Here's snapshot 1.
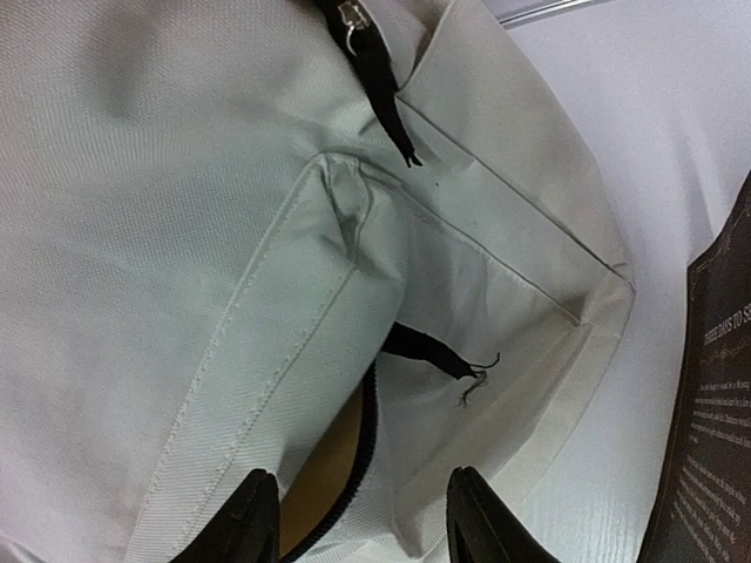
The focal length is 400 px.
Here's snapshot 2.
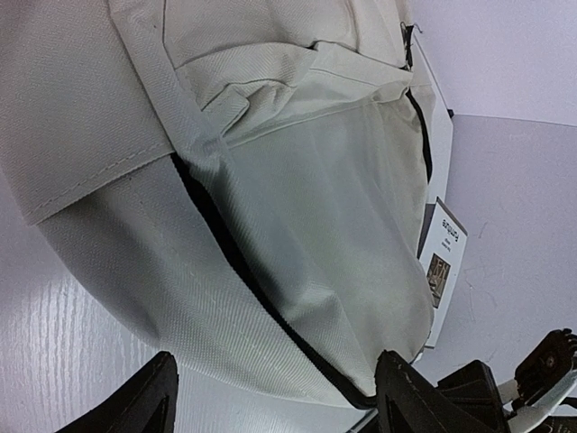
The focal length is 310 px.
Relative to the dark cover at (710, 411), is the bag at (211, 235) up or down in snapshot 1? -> Up.
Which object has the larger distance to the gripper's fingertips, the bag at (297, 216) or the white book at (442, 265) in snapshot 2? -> The white book.
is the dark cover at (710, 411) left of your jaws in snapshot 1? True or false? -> False.
